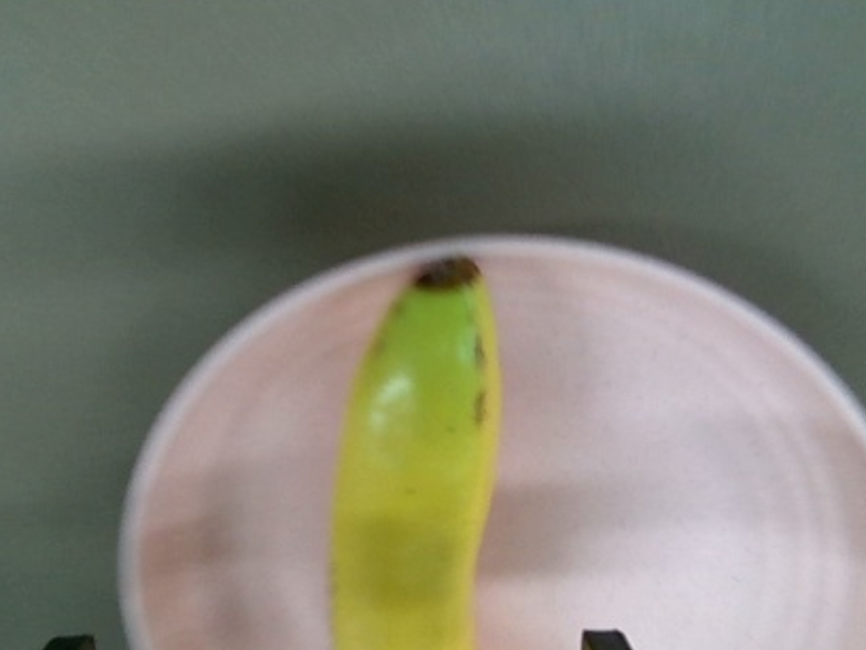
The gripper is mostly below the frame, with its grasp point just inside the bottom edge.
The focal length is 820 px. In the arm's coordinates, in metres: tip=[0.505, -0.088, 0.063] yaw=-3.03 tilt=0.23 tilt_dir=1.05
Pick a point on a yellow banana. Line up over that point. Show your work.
Yellow banana: at (417, 555)
Spot straight below the gripper: (366, 556)
Error right in the image ≈ 0.012 m
Error up in the image ≈ 0.001 m
Image right, in the arm's axes = (cos(yaw), sin(yaw)) = (cos(-3.03), sin(-3.03)) = (-0.994, -0.111)
Image up, in the arm's axes = (-sin(yaw), cos(yaw)) = (0.111, -0.994)
Move = error right · image right + error up · image up = 0.012 · (-0.994, -0.111) + 0.001 · (0.111, -0.994) = (-0.012, -0.002) m
Target = tip + move = (0.505, -0.088) + (-0.012, -0.002) = (0.493, -0.090) m
Distance to move = √((-0.012)² + (-0.002)²) = 0.012 m
Already lined up (within 0.02 m)? 0.012 < 0.02, so yes
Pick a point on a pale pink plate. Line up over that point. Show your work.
Pale pink plate: at (707, 493)
Spot straight below the gripper: (366, 556)
Error right in the image ≈ 0.084 m
Error up in the image ≈ 0.007 m
Image right, in the arm's axes = (cos(yaw), sin(yaw)) = (cos(-3.03), sin(-3.03)) = (-0.994, -0.111)
Image up, in the arm's axes = (-sin(yaw), cos(yaw)) = (0.111, -0.994)
Move = error right · image right + error up · image up = 0.084 · (-0.994, -0.111) + 0.007 · (0.111, -0.994) = (-0.083, -0.016) m
Target = tip + move = (0.505, -0.088) + (-0.083, -0.016) = (0.422, -0.104) m
Distance to move = √((-0.083)² + (-0.016)²) = 0.085 m
Already lined up (within 0.02 m)? 0.085 ≥ 0.02, so no
